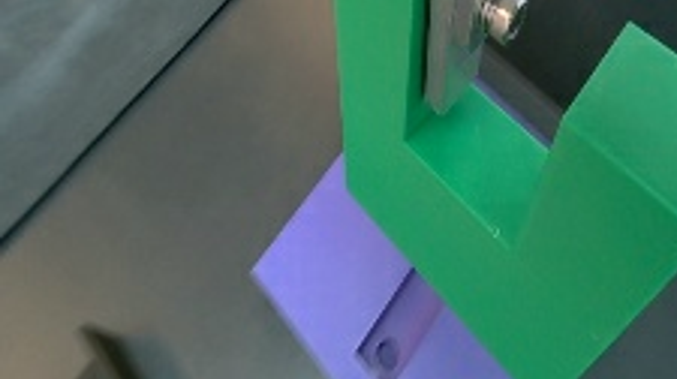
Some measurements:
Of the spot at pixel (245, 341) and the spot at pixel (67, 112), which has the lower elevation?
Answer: the spot at pixel (245, 341)
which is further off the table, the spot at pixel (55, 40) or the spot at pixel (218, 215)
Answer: the spot at pixel (55, 40)
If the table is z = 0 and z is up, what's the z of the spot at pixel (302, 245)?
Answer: approximately 0.054 meters
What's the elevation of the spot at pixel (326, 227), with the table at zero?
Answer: approximately 0.053 meters
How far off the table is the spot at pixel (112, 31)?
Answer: approximately 0.043 meters
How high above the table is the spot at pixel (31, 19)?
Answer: approximately 0.078 meters
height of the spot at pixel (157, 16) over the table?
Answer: approximately 0.031 meters
